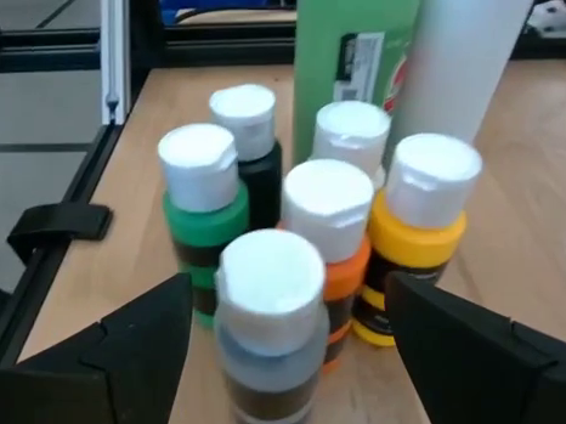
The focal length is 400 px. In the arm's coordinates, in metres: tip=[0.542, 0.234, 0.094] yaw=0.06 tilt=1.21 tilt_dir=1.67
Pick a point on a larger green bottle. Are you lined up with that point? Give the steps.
Larger green bottle: pixel (354, 32)
Going straight down, the gripper lands at: (287, 288)
Gap right in the picture ≈ 0.033 m
Gap up in the picture ≈ 0.093 m
Picture right, in the arm's axes = (cos(yaw), sin(yaw)) = (cos(0.06), sin(0.06)) = (0.998, 0.060)
Picture up, in the arm's axes = (-sin(yaw), cos(yaw)) = (-0.060, 0.998)
Move = gap right × picture right + gap up × picture up = 0.033 × (0.998, 0.060) + 0.093 × (-0.060, 0.998) = (0.027, 0.095) m
Target = tip + move = (0.542, 0.234) + (0.027, 0.095) = (0.569, 0.329) m
Length of the move = √(0.027² + 0.095²) = 0.099 m
Lined up (within 0.02 m)? 0.099 ≥ 0.02, so no
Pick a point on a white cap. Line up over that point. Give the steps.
White cap: pixel (197, 153)
Going straight down, the gripper lands at: (287, 288)
Gap right in the picture ≈ -0.027 m
Gap up in the picture ≈ 0.047 m
Picture right, in the arm's axes = (cos(yaw), sin(yaw)) = (cos(0.06), sin(0.06)) = (0.998, 0.060)
Picture up, in the arm's axes = (-sin(yaw), cos(yaw)) = (-0.060, 0.998)
Move = gap right × picture right + gap up × picture up = -0.027 × (0.998, 0.060) + 0.047 × (-0.060, 0.998) = (-0.030, 0.045) m
Target = tip + move = (0.542, 0.234) + (-0.030, 0.045) = (0.512, 0.279) m
Length of the move = √((-0.030)² + 0.045²) = 0.054 m
Already lined up (within 0.02 m)? 0.054 ≥ 0.02, so no
